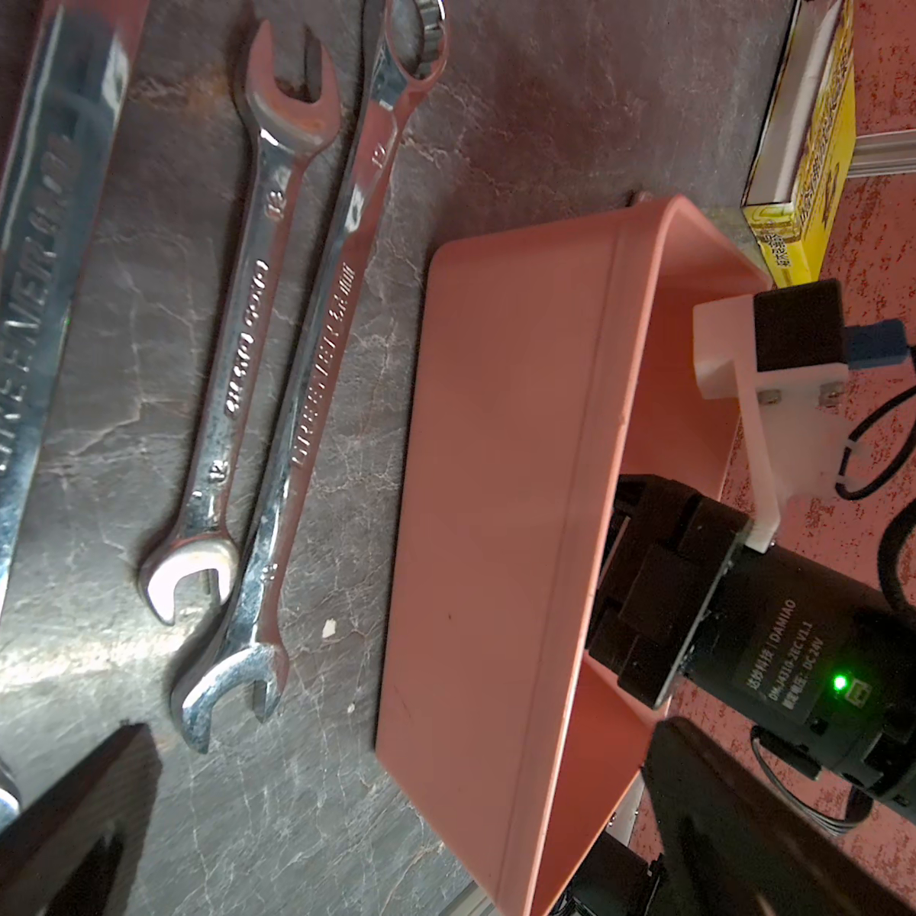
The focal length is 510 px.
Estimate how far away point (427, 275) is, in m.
0.195
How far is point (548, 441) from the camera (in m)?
0.155
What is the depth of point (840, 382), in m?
0.179
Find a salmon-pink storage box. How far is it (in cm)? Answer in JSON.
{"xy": [558, 398], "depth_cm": 15.1}
